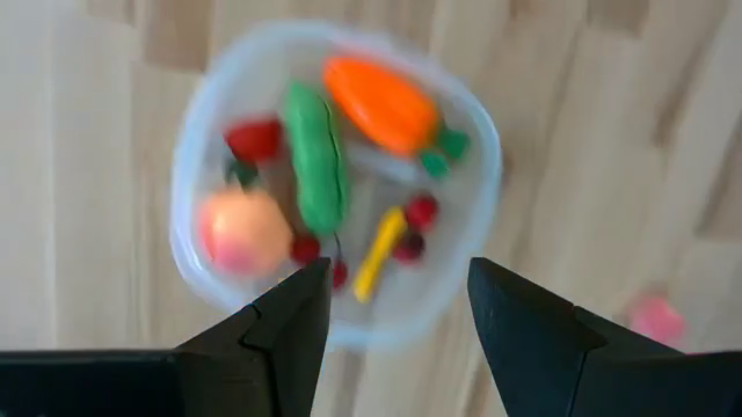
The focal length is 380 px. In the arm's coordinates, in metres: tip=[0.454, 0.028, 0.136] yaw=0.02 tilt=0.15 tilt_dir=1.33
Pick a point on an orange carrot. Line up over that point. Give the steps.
Orange carrot: at (383, 102)
Going straight down, the gripper lands at: (381, 197)
Error right in the image ≈ -0.001 m
Error up in the image ≈ 0.058 m
Image right, in the arm's axes = (cos(yaw), sin(yaw)) = (cos(0.02), sin(0.02)) = (1.000, 0.020)
Image up, in the arm's axes = (-sin(yaw), cos(yaw)) = (-0.020, 1.000)
Move = error right × image right + error up × image up = -0.001 × (1.000, 0.020) + 0.058 × (-0.020, 1.000) = (-0.002, 0.058) m
Goal = tip + move = (0.454, 0.028) + (-0.002, 0.058) = (0.452, 0.086) m
Distance to move = √((-0.002)² + 0.058²) = 0.058 m
Lined up before moving (within 0.02 m)? 0.058 ≥ 0.02, so no
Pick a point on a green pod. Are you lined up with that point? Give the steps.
Green pod: at (319, 156)
Going straight down, the gripper lands at: (381, 197)
Error right in the image ≈ -0.035 m
Error up in the image ≈ 0.030 m
Image right, in the arm's axes = (cos(yaw), sin(yaw)) = (cos(0.02), sin(0.02)) = (1.000, 0.020)
Image up, in the arm's axes = (-sin(yaw), cos(yaw)) = (-0.020, 1.000)
Move = error right × image right + error up × image up = -0.035 × (1.000, 0.020) + 0.030 × (-0.020, 1.000) = (-0.036, 0.029) m
Goal = tip + move = (0.454, 0.028) + (-0.036, 0.029) = (0.418, 0.057) m
Distance to move = √((-0.036)² + 0.029²) = 0.046 m
Lined up (within 0.02 m)? 0.046 ≥ 0.02, so no
